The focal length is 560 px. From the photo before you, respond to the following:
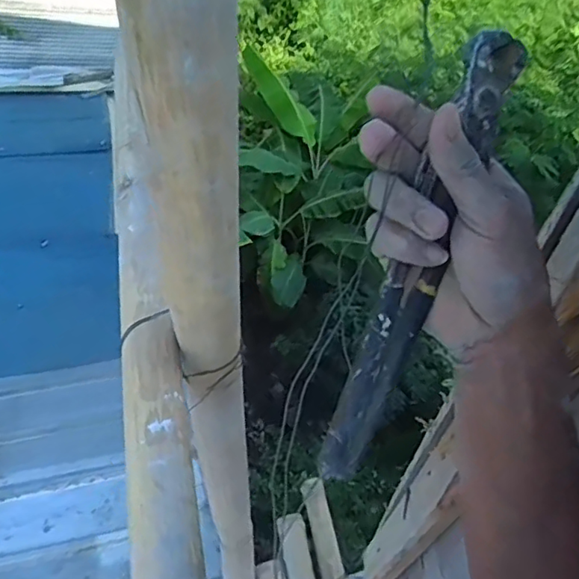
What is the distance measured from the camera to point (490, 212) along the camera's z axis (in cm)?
24.9

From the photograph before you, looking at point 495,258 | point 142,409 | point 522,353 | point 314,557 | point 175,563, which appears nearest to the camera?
point 495,258

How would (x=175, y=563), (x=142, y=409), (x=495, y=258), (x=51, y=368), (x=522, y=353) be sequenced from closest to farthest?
1. (x=495, y=258)
2. (x=522, y=353)
3. (x=175, y=563)
4. (x=142, y=409)
5. (x=51, y=368)

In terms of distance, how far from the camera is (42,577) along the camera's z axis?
2136 millimetres

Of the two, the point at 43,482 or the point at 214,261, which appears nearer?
the point at 214,261

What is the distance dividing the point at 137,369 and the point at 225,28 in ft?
0.959

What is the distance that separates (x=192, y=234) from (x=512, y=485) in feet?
0.793

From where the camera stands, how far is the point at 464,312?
276 millimetres

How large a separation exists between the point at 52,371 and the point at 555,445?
2.559 m

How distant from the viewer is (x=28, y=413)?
7.967 feet

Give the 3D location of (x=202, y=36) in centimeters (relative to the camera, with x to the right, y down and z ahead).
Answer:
(-4.1, -12.1, 26.9)

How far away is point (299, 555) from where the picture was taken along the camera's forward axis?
4.165ft

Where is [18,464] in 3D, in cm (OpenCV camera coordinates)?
(-110.6, 71.3, 231.6)

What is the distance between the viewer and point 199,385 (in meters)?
0.533

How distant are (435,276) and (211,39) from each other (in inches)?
6.25

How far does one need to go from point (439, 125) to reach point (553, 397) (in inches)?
5.98

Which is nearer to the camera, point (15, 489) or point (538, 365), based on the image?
point (538, 365)

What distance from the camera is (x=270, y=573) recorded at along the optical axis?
1239 millimetres

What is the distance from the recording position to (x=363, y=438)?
0.929 ft

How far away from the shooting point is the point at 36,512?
2241 mm

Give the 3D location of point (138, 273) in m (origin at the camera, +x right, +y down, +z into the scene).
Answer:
(-0.144, -0.016, 0.538)

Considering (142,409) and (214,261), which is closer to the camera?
(214,261)

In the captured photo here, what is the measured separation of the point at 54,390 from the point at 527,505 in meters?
2.486
